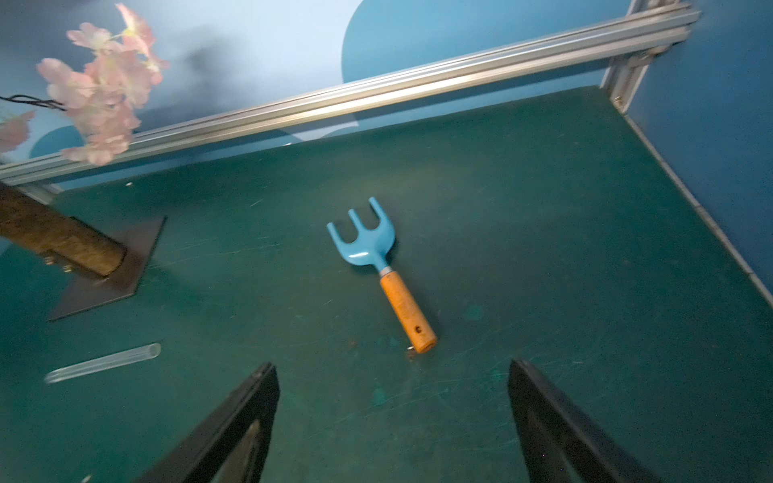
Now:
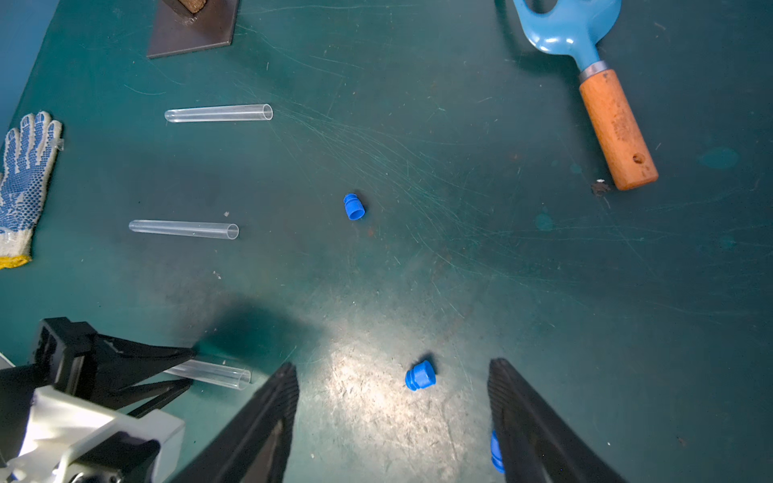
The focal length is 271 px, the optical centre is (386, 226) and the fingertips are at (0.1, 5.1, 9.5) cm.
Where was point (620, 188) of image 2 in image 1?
[419, 352]
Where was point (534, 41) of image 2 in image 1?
[349, 259]
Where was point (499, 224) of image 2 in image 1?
[347, 408]
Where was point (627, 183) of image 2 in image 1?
[418, 348]
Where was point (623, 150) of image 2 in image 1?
[408, 325]
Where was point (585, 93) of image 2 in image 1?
[383, 288]
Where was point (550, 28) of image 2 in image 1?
[355, 251]
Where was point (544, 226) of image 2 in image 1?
[379, 399]
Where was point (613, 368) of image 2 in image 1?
out of view
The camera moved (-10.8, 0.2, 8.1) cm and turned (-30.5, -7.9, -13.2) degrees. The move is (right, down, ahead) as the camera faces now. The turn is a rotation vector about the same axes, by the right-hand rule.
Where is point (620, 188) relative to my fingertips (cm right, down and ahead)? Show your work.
In image 1: (419, 352)
Lens distortion: small
With the camera's turn undone = (419, 352) rotated by (30.5, 7.9, 13.2) degrees = (442, 209)
Shift in x = 442 − 620 = -178 px
Pixels from centre = 442 − 386 = 56 px
Depth = (focal length × move right − pixels from centre × move ahead) / shift = (271 × (-10.8) − 56 × 8.1) / (-178) = (-2926.8 − 453.6) / (-178) = -3380.4 / (-178) = 19.0 cm
Right of the camera ≈ 16.5 cm
Down from the camera ≈ -2.4 cm
From the fingertips = (right, down, depth) − fingertips = (16.5, -2.4, 19.0) − (0.1, 5.1, 9.5) = (16.4, -7.5, 9.5) cm
Would closing now pinch that exact spot? no
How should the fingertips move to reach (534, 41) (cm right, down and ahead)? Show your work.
In image 1: (349, 259)
Lens distortion: small
With the camera's turn undone = (349, 259) rotated by (30.5, 7.9, 13.2) degrees = (396, 103)
Shift in x = 396 − 534 = -138 px
Pixels from centre = 396 − 386 = 10 px
Depth = (focal length × move right − pixels from centre × move ahead) / shift = (271 × (-10.8) − 10 × 8.1) / (-138) = (-2926.8 − 81) / (-138) = -3007.8 / (-138) = 21.8 cm
Right of the camera ≈ 12.0 cm
Down from the camera ≈ -13.8 cm
From the fingertips = (right, down, depth) − fingertips = (12.0, -13.8, 21.8) − (0.1, 5.1, 9.5) = (11.9, -18.9, 12.3) cm
Would closing now pinch that exact spot? no
